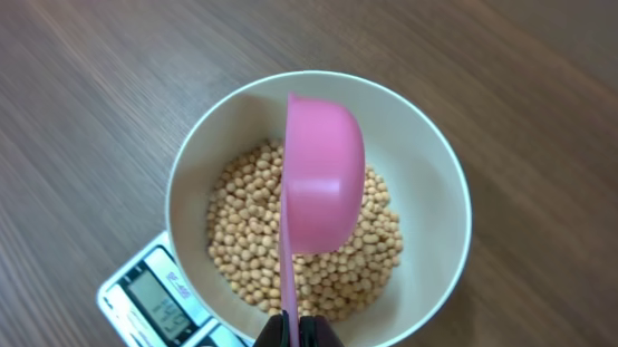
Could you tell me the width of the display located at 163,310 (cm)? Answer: 2.0 cm
